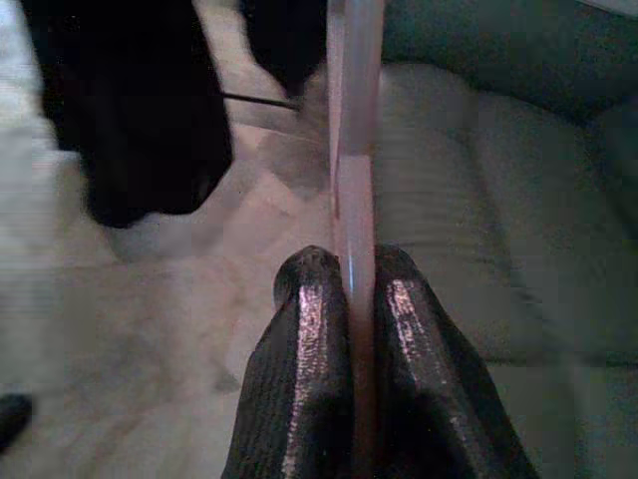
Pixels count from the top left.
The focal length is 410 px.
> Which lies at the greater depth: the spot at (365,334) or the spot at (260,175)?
the spot at (260,175)
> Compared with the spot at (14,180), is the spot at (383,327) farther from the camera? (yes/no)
no
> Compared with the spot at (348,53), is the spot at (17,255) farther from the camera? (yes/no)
yes
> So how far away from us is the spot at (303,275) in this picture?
about 0.072 m
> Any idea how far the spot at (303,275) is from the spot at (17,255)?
about 0.939 m
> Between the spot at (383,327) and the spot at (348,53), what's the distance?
about 0.048 m
